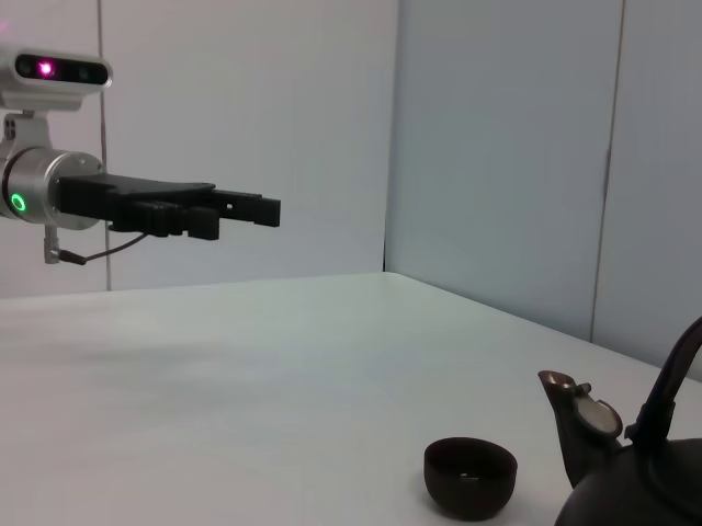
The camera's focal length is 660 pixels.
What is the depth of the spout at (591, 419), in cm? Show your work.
Actual size ≈ 2.6 cm
Endpoints: (557, 429), (615, 412)
Size in pixels = √((615 - 557)² + (429 - 412)²) = 60 px
Distance from the camera = focal length × actual size / size in pixels = 660 × 2.6 / 60 = 28.6 cm
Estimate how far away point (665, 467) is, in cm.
23.8
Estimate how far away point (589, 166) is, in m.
0.69
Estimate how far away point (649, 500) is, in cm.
22.6
